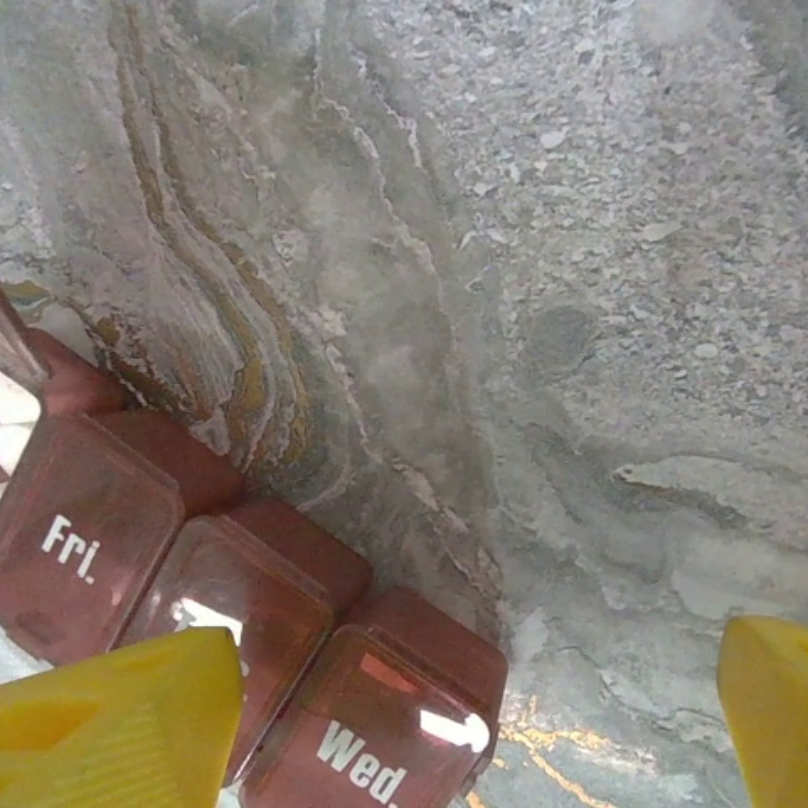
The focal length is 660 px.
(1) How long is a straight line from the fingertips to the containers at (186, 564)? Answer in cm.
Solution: 4.7 cm
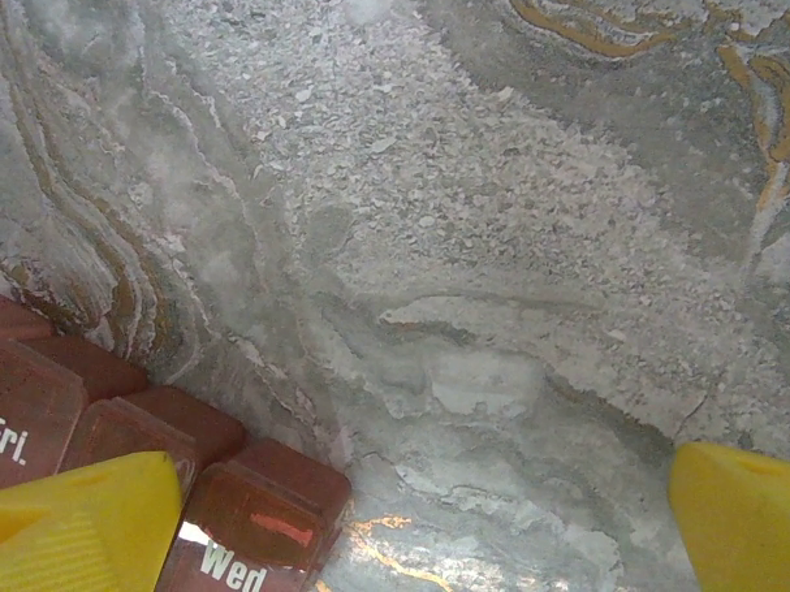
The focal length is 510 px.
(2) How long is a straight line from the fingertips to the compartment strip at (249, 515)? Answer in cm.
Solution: 3.6 cm
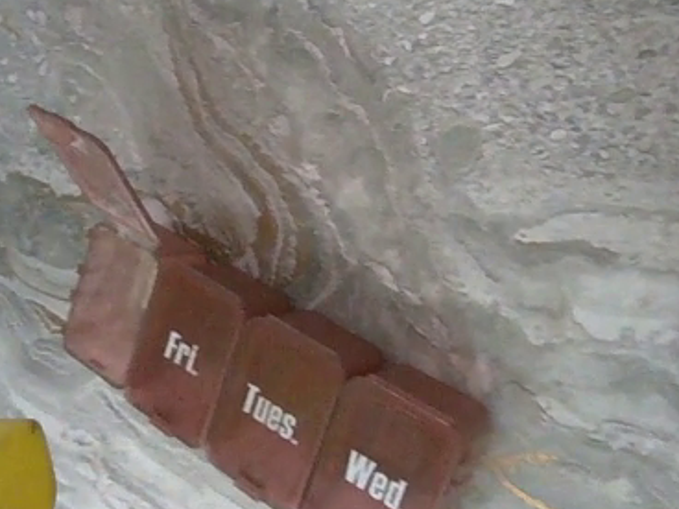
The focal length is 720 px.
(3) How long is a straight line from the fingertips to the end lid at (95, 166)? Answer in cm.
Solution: 10.2 cm
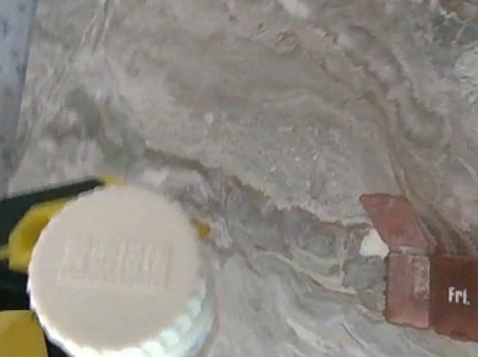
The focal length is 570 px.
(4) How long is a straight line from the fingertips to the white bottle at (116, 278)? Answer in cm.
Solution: 5.1 cm
